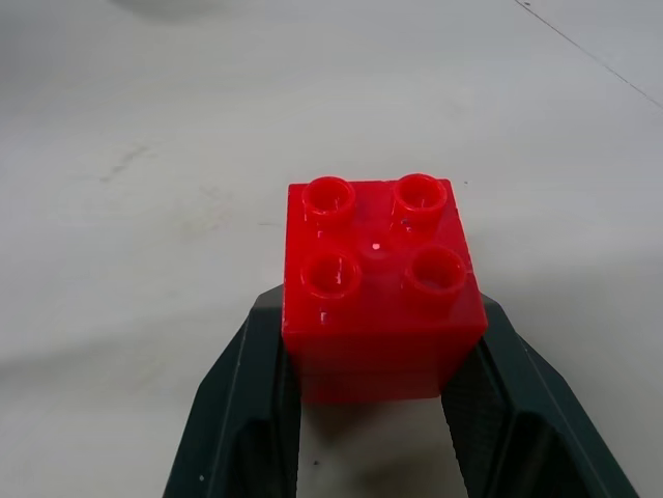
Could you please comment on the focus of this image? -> Slightly soft, but clear enough
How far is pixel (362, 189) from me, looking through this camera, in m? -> 0.078
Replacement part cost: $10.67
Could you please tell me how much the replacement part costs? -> The replacement part costs $10.67.
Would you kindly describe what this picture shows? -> A dark two-fingered gripper is positioned around a red toy building brick above a pale, lightly marked surface.
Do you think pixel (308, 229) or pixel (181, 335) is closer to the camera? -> pixel (308, 229)
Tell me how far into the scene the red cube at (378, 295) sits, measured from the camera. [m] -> 0.066
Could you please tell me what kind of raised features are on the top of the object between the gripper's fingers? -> Its top has four round, hollow studs arranged in a two-by-two grid.
